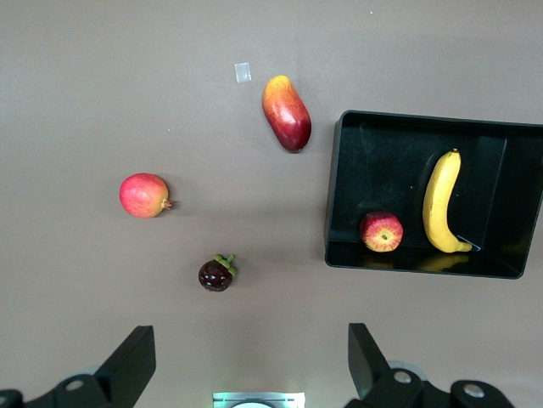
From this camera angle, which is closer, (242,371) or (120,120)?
(120,120)

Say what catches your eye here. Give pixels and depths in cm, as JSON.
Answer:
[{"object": "round red fruit", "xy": [144, 194], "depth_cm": 53.8}, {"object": "yellow banana", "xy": [445, 205], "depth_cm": 56.2}, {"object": "oblong mango", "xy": [288, 113], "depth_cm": 51.6}, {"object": "small red-yellow apple", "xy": [381, 230], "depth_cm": 54.9}, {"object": "black box", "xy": [374, 161], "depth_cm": 58.2}, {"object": "dark mangosteen", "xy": [215, 274], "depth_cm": 58.6}]

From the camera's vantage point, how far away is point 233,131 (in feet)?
1.89

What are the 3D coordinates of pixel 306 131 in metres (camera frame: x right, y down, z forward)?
(0.053, -0.123, 0.532)

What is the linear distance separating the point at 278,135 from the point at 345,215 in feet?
0.64

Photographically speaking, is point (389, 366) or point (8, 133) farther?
point (8, 133)

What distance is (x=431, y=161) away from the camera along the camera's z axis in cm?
58.0

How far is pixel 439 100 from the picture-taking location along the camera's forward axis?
1.833ft

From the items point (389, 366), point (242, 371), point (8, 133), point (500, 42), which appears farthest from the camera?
point (242, 371)

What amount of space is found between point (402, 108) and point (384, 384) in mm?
546

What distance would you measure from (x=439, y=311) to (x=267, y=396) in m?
0.40

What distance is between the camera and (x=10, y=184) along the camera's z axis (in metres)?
0.60

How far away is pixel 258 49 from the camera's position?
54.5cm

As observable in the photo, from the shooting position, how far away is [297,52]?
1.786ft

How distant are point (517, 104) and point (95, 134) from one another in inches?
29.00

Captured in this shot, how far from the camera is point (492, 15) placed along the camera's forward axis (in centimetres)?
52.7

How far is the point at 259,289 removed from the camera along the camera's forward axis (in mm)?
646

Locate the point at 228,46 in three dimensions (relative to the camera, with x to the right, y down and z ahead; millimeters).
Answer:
(-76, -268, 544)
